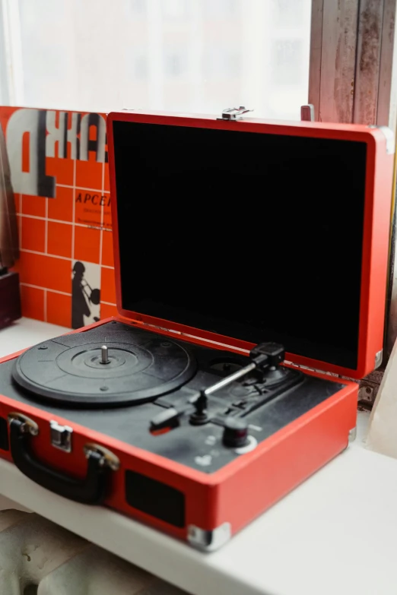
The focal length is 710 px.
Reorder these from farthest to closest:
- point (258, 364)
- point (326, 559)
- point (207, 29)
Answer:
point (207, 29) → point (258, 364) → point (326, 559)

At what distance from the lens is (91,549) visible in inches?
44.9

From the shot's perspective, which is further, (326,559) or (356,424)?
(356,424)

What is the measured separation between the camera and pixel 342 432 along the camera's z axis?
106 centimetres

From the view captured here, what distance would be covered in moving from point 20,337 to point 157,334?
1.57ft

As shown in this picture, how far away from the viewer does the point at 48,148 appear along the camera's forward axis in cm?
162

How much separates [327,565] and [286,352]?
1.22 ft

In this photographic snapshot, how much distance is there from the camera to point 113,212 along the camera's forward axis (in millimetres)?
1291

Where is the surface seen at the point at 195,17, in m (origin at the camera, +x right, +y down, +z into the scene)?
(-0.01, -0.57, 1.46)

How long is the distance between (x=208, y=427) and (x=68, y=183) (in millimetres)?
831

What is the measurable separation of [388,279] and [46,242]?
807 millimetres

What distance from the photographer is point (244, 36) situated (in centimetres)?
140

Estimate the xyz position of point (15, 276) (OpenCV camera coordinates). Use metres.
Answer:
(-0.43, -0.05, 1.67)

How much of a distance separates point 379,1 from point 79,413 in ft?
2.64

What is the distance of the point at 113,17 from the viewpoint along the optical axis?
1.56 metres

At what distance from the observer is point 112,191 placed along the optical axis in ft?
4.20

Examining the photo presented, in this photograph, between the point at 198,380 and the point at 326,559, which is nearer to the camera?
the point at 326,559

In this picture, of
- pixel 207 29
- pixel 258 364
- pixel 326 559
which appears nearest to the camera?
pixel 326 559

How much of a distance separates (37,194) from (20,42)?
0.41 meters

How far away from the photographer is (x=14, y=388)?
107cm

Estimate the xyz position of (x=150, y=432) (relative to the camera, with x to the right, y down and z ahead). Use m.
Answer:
(-0.06, 0.18, 0.94)

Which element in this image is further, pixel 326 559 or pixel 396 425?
pixel 396 425

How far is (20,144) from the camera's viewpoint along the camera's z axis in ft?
5.44
